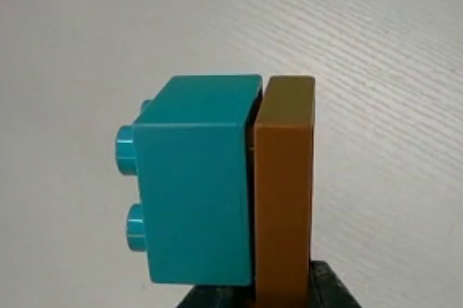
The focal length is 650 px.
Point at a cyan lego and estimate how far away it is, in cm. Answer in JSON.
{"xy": [183, 148], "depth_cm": 10.9}
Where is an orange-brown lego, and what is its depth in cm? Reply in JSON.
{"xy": [284, 120], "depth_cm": 10.8}
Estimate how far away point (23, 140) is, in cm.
39.4
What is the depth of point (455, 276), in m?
0.293
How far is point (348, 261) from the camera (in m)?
0.311
